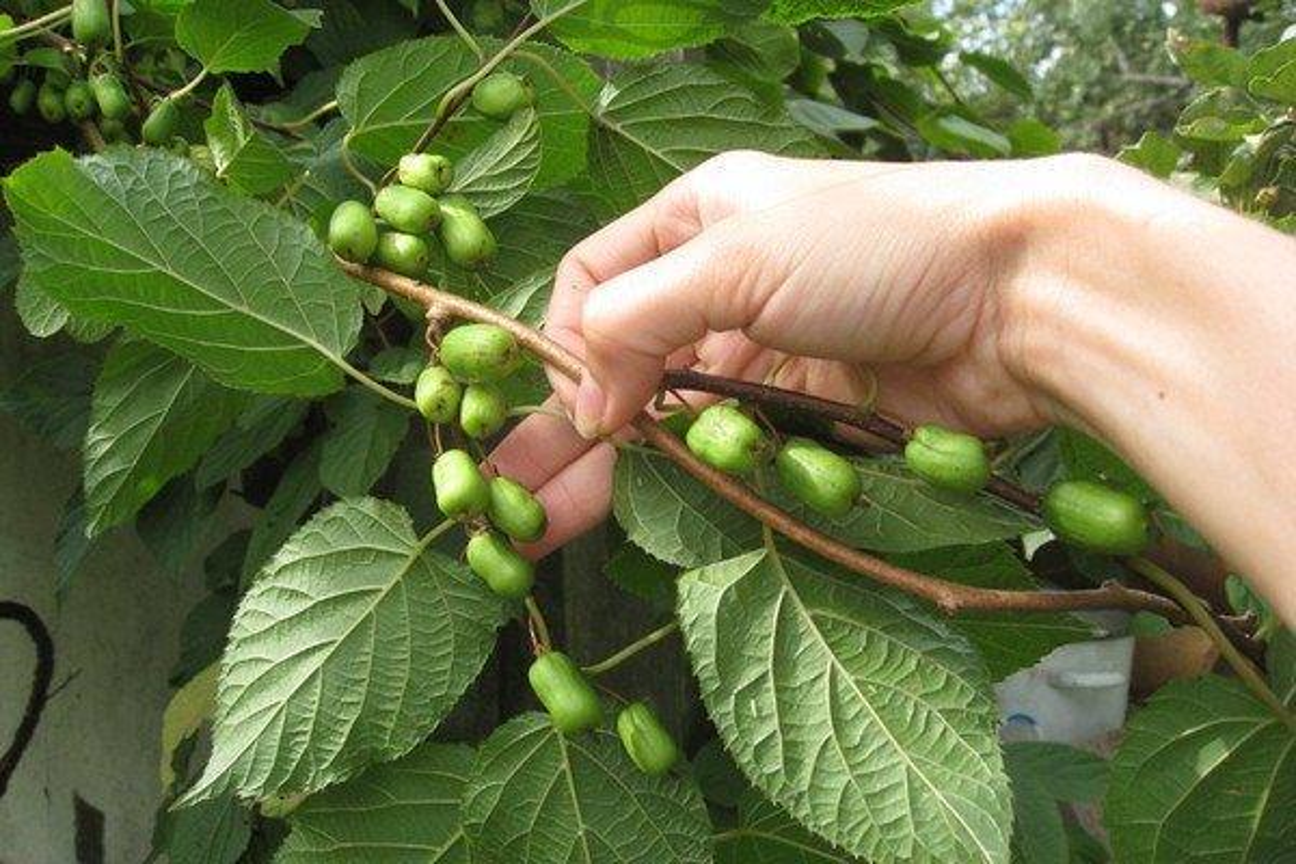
Query: Between the unripe fruit at 1096,517 and the large green leaf at 867,525, what's the distance?
[a] 0.9in [b] 1.5in [c] 2.3in
Result: c
Query: How far away does the unripe fruit at 1096,517 sit from the point where this was shot?
[a] 34.2in [b] 57.0in [c] 20.6in
Result: c
Query: What's the camera depth reading for the green leaf at 344,653?
[a] 10.0in [b] 21.6in
Result: b
Query: is the fruit stem at 772,513 further away than 10in from cam
[a] No [b] Yes
Result: b
Query: Is the point at 990,571 out past 10in from the camera?
[a] Yes [b] No
Result: a
Query: How far into the scene is the large green leaf at 867,525, counting from the camera?
[a] 45.8in [b] 97.8in [c] 21.4in
Result: c
Query: From the fruit stem at 772,513, how far is the point at 990,571?
[a] 3.9in [b] 2.6in
Result: b
Query: Work out how far the point at 297,279 is from the camera's viewpoint.
[a] 22.8in [b] 11.6in
Result: a
